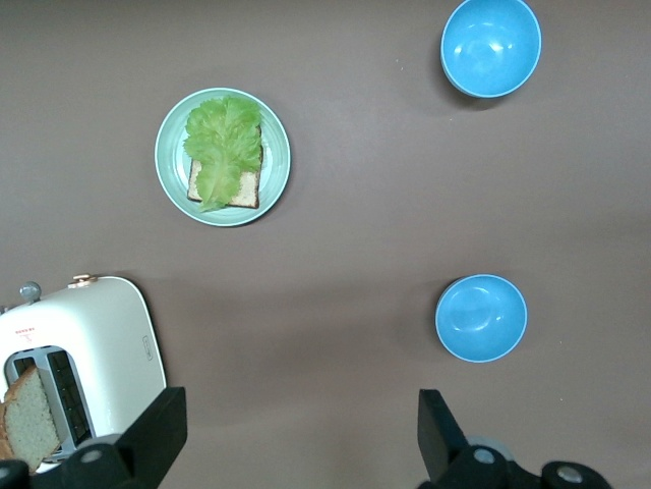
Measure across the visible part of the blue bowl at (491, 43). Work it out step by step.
Physical size ≈ 13.1 cm
Edge pixels: (440, 48), (540, 48)
Size in pixels = 540 − 440 = 100 px
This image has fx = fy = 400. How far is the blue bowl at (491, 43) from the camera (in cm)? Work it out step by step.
Depth = focal length × physical size ÷ size in pixels = 400 × 13.1 ÷ 100 = 52.4 cm
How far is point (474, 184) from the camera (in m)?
0.597
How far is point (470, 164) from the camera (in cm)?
59.3
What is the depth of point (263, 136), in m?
0.582
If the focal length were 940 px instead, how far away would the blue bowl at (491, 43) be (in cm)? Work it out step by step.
Depth = focal length × physical size ÷ size in pixels = 940 × 13.1 ÷ 100 = 123.1 cm
